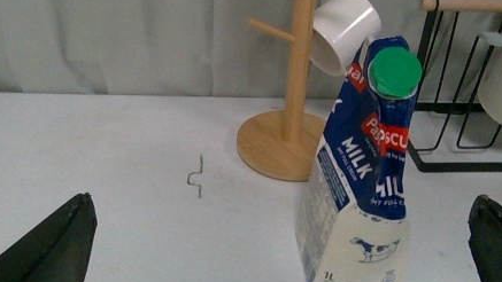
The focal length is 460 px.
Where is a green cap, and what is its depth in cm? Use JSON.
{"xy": [394, 67], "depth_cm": 28.1}
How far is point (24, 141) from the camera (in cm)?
55.5
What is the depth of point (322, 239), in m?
0.350
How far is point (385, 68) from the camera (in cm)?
28.2
